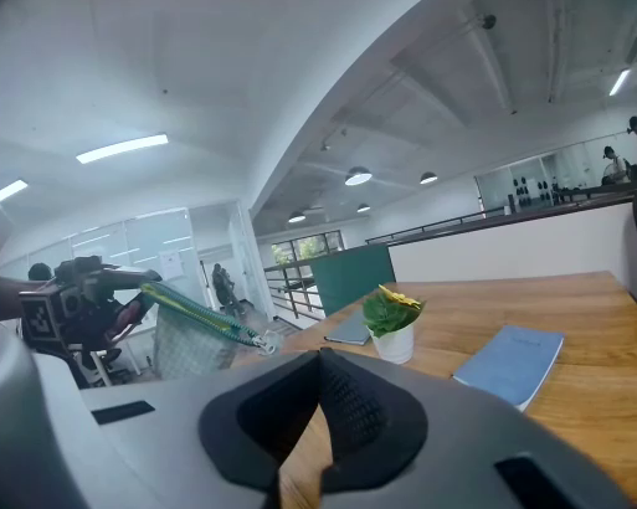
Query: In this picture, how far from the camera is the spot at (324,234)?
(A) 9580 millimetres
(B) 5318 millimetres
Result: (B)
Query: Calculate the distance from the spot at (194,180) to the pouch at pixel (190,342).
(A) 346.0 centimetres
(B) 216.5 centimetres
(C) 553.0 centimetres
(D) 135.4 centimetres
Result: (A)
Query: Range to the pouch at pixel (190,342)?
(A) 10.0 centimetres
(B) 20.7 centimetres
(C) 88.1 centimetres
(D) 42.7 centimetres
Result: (B)
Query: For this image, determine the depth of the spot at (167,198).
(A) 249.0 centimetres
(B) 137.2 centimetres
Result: (A)
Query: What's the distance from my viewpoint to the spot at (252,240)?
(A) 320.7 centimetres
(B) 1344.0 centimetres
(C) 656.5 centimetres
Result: (A)
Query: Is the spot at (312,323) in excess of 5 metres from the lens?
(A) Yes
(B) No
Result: (B)
